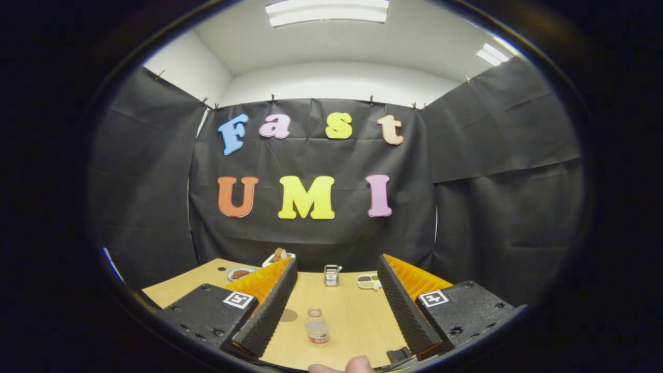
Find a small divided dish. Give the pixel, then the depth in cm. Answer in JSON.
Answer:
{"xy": [368, 280], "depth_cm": 74.5}

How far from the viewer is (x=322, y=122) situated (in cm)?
113.7

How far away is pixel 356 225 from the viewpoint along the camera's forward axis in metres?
1.014

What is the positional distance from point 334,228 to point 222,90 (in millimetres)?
2065

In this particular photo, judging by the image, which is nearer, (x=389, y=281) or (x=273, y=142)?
(x=389, y=281)

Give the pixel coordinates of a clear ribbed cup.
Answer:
(331, 275)

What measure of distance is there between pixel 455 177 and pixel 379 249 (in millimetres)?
724

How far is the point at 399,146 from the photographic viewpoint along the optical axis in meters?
1.123

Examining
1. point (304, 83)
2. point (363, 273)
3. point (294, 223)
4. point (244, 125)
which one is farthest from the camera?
point (304, 83)

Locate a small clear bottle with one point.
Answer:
[317,328]

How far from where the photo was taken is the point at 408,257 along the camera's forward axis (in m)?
0.999

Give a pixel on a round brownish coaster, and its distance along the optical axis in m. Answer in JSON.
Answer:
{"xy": [288, 315], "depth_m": 0.437}

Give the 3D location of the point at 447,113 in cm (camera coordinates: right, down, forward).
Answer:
(79.5, -65.3, 89.2)

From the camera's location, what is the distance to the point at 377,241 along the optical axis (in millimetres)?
1013

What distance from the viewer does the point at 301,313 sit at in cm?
45.8

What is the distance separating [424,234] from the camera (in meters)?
1.008

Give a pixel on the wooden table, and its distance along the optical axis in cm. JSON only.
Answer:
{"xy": [357, 311], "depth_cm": 49.1}

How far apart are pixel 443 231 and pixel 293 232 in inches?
38.28

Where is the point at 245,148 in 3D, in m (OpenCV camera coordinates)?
(-0.669, -0.368, 1.080)

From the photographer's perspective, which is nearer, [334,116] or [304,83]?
[334,116]

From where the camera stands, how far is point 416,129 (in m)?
1.138

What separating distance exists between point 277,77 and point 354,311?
7.167 ft
